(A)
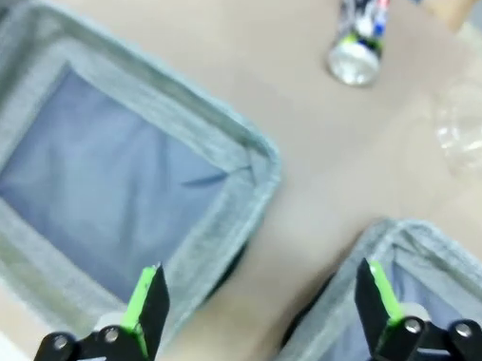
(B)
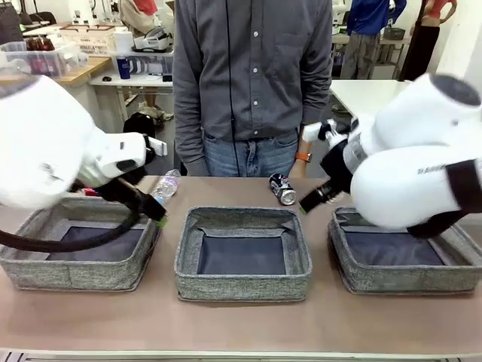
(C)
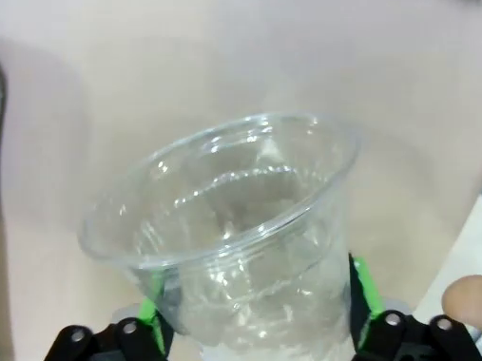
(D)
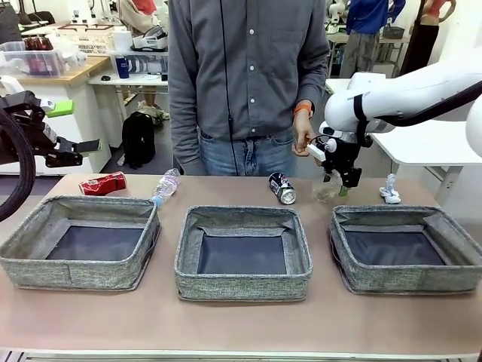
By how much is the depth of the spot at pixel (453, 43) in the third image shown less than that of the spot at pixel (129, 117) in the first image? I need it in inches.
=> 7.5 inches.
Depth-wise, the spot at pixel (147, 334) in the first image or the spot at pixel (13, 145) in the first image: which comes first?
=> The spot at pixel (147, 334) in the first image.
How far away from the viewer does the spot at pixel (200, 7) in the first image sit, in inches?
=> 13.5 inches.
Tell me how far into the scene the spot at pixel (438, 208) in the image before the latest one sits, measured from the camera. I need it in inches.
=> 6.0 inches.
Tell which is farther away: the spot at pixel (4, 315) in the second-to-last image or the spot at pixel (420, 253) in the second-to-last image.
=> The spot at pixel (4, 315) in the second-to-last image.
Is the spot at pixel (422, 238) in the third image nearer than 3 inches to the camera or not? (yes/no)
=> No.
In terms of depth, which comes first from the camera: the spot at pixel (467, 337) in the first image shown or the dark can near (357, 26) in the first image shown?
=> The spot at pixel (467, 337) in the first image shown.
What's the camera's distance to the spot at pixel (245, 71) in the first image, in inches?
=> 13.1 inches.
